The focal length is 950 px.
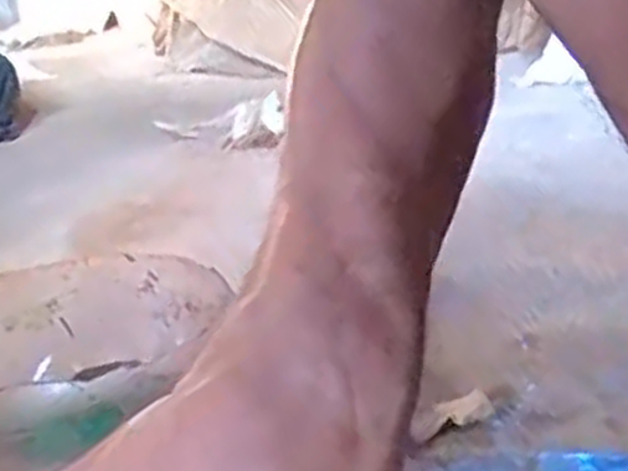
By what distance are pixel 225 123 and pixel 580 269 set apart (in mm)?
899

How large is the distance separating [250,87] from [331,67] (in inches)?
78.89

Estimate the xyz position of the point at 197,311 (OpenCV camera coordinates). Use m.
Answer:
(-0.094, 0.061, 0.779)

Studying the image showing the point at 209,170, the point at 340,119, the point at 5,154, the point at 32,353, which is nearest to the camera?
the point at 340,119

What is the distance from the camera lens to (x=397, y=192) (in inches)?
11.10

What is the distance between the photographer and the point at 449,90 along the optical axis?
32.3cm

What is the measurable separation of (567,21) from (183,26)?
2.350m

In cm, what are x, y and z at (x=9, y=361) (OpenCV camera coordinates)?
(-24.5, 10.1, 78.4)

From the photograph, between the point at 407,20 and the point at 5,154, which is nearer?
the point at 407,20

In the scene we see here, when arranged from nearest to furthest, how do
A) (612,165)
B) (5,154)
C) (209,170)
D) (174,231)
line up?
(612,165), (174,231), (209,170), (5,154)

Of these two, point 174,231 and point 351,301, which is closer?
point 351,301

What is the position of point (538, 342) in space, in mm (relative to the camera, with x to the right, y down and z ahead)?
(196, 93, 824)

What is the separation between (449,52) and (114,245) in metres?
0.977

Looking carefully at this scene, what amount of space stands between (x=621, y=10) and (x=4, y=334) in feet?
2.110

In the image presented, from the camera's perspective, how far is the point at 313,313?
252 millimetres

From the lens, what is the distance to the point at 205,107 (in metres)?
2.212

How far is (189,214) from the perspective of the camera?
1.343 meters

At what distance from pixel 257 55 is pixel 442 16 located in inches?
83.56

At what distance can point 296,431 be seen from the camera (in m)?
0.229

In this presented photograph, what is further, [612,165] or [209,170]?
[209,170]

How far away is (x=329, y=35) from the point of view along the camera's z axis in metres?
0.335

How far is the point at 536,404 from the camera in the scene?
2.394 ft

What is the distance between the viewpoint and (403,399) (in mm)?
245
